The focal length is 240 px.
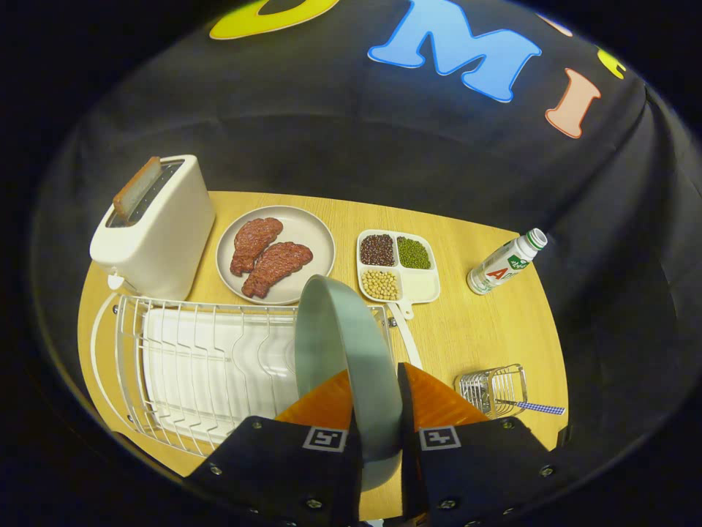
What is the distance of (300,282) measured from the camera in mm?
376

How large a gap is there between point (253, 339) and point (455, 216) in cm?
66.4

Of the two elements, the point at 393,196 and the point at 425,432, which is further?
the point at 393,196

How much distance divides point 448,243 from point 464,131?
31.8 centimetres

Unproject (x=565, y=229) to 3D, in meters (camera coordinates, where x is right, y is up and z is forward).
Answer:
(0.769, 0.158, 0.604)

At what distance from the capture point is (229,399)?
0.241 metres

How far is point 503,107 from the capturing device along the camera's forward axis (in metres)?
0.350

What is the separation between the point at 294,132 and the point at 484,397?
65.4 cm

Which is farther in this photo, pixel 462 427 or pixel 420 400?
pixel 420 400

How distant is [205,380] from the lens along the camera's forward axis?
0.809 feet

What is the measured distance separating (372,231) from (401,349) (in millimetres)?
256

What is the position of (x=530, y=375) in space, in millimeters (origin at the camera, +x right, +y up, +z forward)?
(372, -274, 349)

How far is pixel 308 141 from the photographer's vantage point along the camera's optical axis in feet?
1.489

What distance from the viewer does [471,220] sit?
2.283ft

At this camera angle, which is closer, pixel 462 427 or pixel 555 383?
pixel 462 427

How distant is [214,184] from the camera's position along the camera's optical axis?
0.502 metres

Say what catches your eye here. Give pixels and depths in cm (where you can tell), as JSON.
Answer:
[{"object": "white wire dish rack", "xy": [197, 366]}, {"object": "spoon", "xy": [534, 407]}, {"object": "small bottle", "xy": [507, 262], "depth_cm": 35.5}, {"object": "small wire basket", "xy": [493, 386]}, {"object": "pale green plate", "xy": [341, 342]}, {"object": "white toaster", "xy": [159, 222]}]

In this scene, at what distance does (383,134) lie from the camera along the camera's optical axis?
45.2cm
